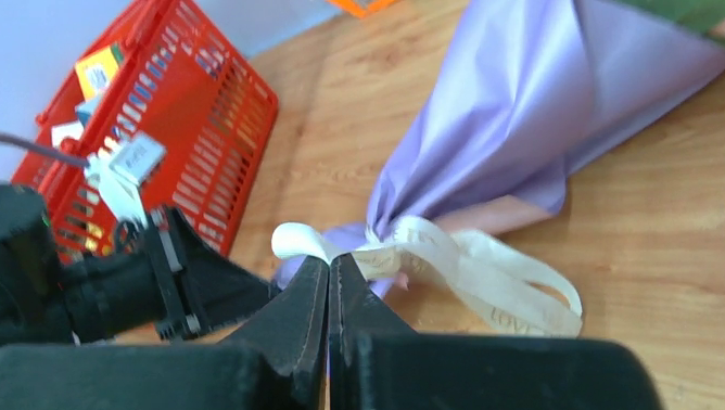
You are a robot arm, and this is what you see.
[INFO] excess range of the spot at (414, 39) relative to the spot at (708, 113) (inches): 10.4
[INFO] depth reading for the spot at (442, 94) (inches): 11.7
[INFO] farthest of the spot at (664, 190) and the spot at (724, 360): spot at (664, 190)
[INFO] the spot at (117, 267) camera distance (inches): 11.7
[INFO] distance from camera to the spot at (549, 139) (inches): 11.2
